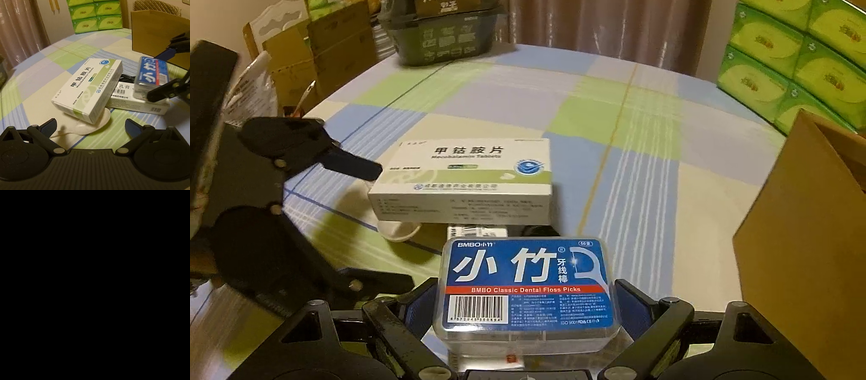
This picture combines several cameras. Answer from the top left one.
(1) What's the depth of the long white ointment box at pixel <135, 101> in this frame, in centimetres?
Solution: The range from the camera to the long white ointment box at pixel <135, 101> is 15.7 centimetres.
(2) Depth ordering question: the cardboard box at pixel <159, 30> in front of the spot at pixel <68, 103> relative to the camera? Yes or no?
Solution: no
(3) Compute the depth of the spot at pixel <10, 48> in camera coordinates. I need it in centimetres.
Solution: The distance from the camera to the spot at pixel <10, 48> is 87.4 centimetres.
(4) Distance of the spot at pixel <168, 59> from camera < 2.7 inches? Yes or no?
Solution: no
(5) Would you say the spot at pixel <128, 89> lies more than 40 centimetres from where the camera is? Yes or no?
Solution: no
